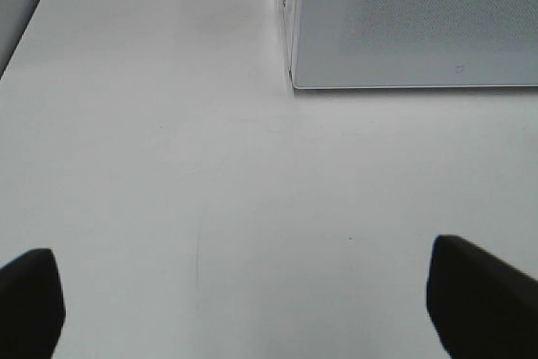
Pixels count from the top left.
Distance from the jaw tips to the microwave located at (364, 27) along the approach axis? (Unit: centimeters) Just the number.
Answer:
38.9
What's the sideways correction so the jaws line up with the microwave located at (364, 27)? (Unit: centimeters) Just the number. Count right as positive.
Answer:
12.2
